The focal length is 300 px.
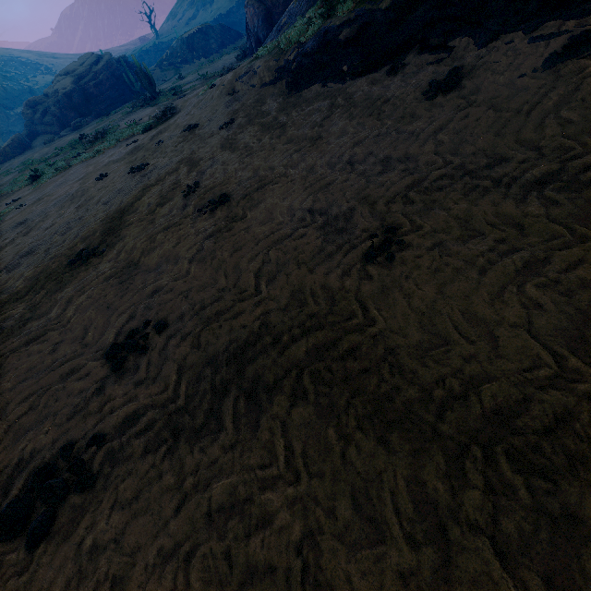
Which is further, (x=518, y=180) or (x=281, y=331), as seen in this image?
(x=518, y=180)

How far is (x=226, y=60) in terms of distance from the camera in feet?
94.0

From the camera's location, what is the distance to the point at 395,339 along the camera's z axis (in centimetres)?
251

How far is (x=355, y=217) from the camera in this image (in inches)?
154

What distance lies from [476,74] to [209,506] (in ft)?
22.6

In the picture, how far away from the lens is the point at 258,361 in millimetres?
2812

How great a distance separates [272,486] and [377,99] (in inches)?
281

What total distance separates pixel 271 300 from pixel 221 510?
1953 mm

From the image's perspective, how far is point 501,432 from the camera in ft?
6.07

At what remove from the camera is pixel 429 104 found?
16.8 ft

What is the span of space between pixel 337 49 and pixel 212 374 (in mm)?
9345

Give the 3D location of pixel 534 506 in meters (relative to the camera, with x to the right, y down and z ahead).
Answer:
(1.28, 1.13, 1.58)

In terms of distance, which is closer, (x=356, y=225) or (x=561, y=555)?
(x=561, y=555)

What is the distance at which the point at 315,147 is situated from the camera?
6000 mm

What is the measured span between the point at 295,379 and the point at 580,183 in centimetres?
345

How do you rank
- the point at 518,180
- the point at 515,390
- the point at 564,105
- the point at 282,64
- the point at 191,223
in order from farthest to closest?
the point at 282,64 → the point at 191,223 → the point at 564,105 → the point at 518,180 → the point at 515,390

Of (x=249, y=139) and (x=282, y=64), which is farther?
(x=282, y=64)

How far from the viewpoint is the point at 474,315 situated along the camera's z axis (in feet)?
8.03

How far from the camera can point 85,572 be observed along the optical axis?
77.7 inches

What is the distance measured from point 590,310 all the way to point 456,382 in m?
1.14

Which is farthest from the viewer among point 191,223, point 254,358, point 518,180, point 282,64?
point 282,64

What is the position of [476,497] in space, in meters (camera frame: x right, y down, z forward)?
(1.02, 1.13, 1.65)

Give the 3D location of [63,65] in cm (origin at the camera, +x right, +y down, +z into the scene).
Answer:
(-5639, -5594, 7175)
